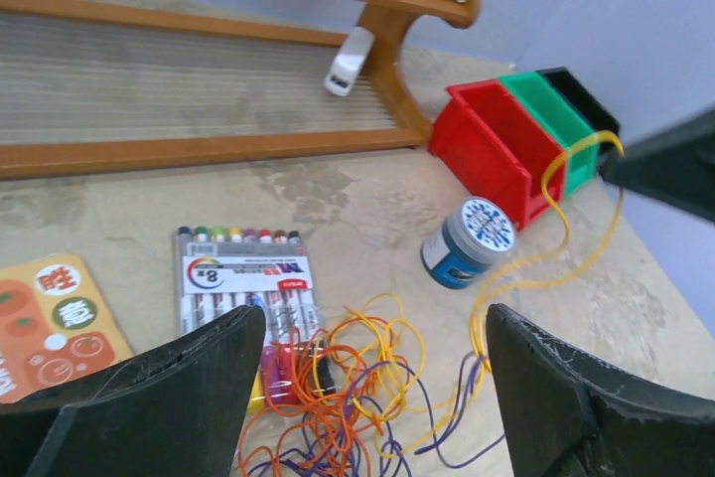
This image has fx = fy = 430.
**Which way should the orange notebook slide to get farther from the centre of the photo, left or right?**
Left.

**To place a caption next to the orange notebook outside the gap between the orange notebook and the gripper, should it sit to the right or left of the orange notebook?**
Left.

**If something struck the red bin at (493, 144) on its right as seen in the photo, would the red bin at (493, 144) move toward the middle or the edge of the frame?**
The middle.

